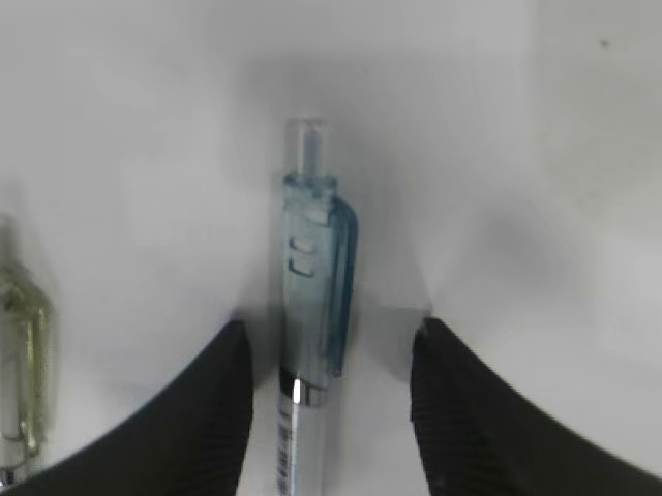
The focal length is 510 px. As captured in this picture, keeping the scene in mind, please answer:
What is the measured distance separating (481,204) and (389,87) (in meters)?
0.032

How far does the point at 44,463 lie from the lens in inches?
5.02

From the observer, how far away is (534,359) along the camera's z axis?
0.124 metres

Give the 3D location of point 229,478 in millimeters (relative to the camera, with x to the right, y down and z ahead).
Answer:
(-20, 48, 97)

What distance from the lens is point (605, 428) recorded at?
0.436ft

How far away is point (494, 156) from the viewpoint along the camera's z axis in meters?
0.106

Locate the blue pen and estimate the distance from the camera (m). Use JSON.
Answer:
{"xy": [308, 342], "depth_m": 0.110}

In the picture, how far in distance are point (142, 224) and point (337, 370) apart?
5.5cm

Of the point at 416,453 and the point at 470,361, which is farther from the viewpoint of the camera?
the point at 416,453

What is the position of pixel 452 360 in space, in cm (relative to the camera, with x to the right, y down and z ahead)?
(2.2, 2.5, 9.6)

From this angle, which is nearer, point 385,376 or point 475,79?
point 475,79

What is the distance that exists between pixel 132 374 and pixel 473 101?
3.84 inches

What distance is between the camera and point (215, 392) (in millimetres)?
87

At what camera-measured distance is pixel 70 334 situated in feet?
0.378

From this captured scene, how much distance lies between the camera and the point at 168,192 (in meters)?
0.105

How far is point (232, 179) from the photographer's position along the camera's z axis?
0.343ft

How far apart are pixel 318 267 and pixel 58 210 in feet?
0.179

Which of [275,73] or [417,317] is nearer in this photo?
[275,73]
